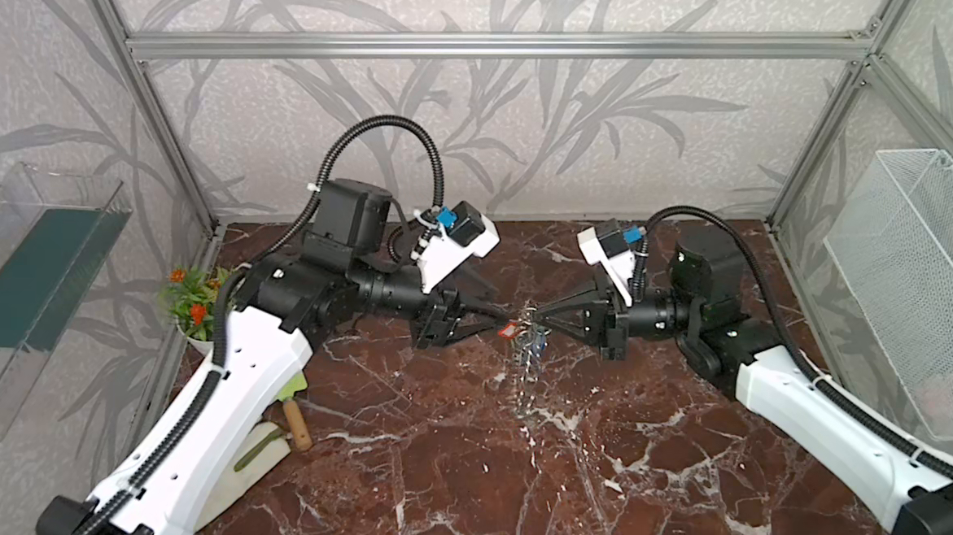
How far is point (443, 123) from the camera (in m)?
1.118
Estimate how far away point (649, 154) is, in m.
1.178
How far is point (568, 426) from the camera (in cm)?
95.0
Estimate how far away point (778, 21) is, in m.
0.966
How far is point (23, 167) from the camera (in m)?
0.770
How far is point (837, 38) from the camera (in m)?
0.976
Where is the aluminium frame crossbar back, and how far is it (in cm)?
(802, 45), 97.7 cm
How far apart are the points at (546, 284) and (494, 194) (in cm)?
23.0
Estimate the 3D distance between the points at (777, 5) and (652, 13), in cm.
19.5
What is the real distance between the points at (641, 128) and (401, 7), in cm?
49.2
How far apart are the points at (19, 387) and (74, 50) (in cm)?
52.5
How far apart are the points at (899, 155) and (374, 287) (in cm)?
74.0
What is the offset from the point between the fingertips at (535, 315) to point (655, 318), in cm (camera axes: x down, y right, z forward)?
0.0, 13.0, -4.0
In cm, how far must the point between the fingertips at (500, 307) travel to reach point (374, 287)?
15.1
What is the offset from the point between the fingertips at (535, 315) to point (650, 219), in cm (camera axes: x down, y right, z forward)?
-11.1, 12.6, -3.4
